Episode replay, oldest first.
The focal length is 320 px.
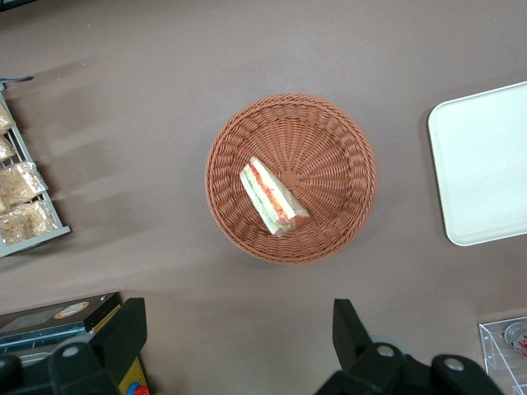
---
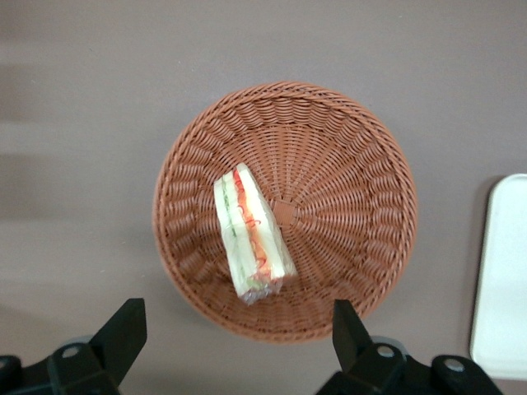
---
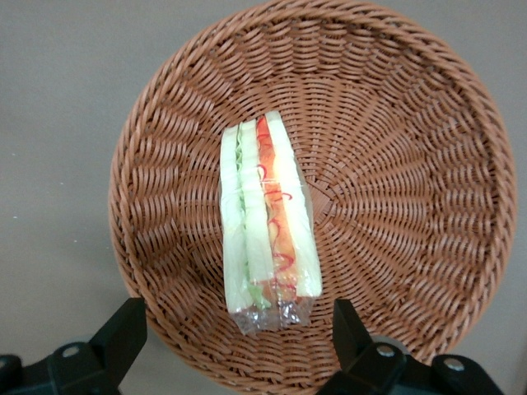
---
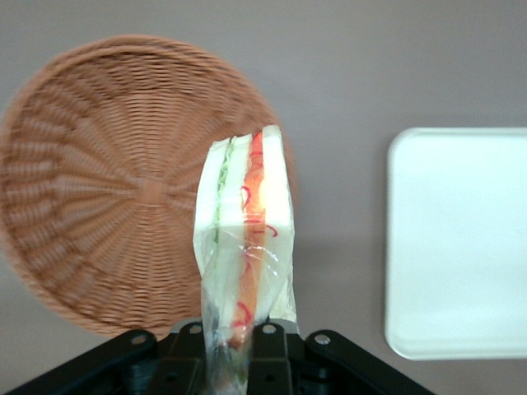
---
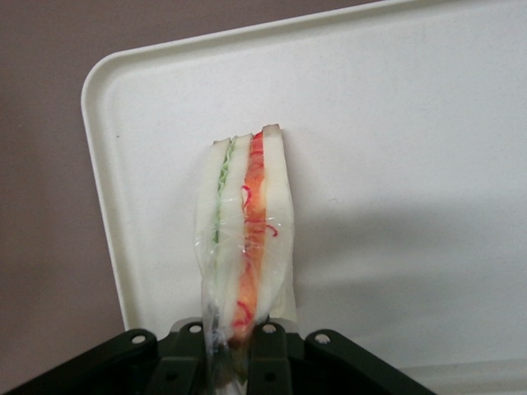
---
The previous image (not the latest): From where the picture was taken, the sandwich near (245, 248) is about 0.145 meters away.
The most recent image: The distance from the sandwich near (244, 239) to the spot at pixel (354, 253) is 0.106 meters.
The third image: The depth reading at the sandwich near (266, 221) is 0.178 meters.
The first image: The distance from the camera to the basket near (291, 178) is 0.584 meters.
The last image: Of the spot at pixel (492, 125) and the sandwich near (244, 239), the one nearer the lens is the sandwich near (244, 239).
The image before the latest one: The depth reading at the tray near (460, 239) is 0.370 meters.
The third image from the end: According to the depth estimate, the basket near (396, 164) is 0.266 meters from the camera.
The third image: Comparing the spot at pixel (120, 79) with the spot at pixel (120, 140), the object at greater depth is the spot at pixel (120, 79).
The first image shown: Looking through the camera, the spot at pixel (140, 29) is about 0.574 meters away.
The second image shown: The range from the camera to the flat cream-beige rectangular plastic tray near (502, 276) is 0.411 meters.
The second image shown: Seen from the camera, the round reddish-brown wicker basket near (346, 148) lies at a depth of 0.389 meters.
